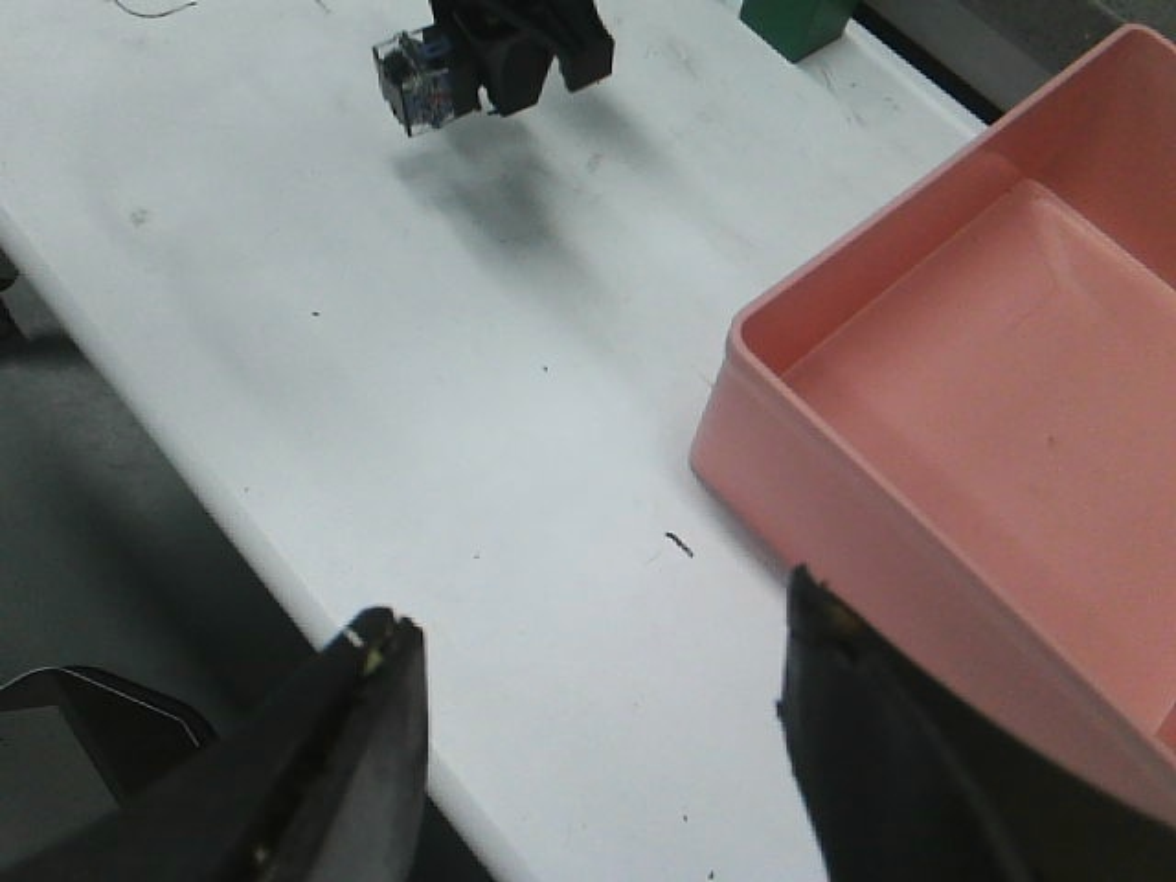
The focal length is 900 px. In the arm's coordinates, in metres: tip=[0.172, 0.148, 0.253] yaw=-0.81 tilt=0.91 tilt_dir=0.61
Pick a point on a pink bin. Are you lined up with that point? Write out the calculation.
Pink bin: pixel (941, 418)
Where the gripper would land if lowered vertically: (481, 855)
Offset right in the picture ≈ 0.210 m
Offset up in the picture ≈ 0.188 m
Picture right, in the arm's axes = (cos(yaw), sin(yaw)) = (cos(-0.81), sin(-0.81)) = (0.689, -0.724)
Picture up, in the arm's axes = (-sin(yaw), cos(yaw)) = (0.724, 0.689)
Move = offset right * picture right + offset up * picture up = 0.210 * (0.689, -0.724) + 0.188 * (0.724, 0.689) = (0.281, -0.023) m
Target = tip + move = (0.172, 0.148) + (0.281, -0.023) = (0.453, 0.125) m
Length of the move = sqrt(0.281^2 + (-0.023)^2) = 0.282 m
Lined up (within 0.02 m)? 0.282 >= 0.02, so no
